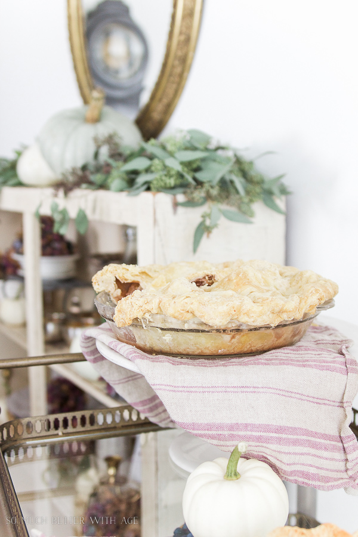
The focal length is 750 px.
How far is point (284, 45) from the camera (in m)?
1.19
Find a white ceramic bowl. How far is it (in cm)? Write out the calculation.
Position in the image: (52, 266)
Edges: (14, 258), (75, 268)
Span in the image = sqrt((75 - 14)^2 + (268 - 258)^2) = 62 px
Actual span: about 13.8 cm
Depth = focal length * actual span / span in the image = 750 * 13.8 / 62 = 166.9 cm
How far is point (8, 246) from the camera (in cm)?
186.0
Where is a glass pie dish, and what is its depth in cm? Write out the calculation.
Position in the image: (204, 333)
Edges: (111, 327), (302, 336)
Span in the image = sqrt((302 - 111)^2 + (336 - 327)^2) = 191 px
Actual span: about 21.2 cm
Depth = focal length * actual span / span in the image = 750 * 21.2 / 191 = 83.2 cm
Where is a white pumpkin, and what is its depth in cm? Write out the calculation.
Position in the image: (81, 133)
Edges: (40, 150), (126, 117)
Span in the image = sqrt((126 - 40)^2 + (150 - 117)^2) = 92 px
Actual span: about 16.7 cm
Depth = focal length * actual span / span in the image = 750 * 16.7 / 92 = 136.1 cm
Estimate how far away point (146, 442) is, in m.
0.93
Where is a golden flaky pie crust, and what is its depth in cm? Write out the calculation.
Position in the image: (219, 297)
Edges: (94, 288), (336, 293)
Span in the image = sqrt((336 - 94)^2 + (293 - 288)^2) = 242 px
Actual span: about 27.3 cm
Depth = focal length * actual span / span in the image = 750 * 27.3 / 242 = 84.6 cm
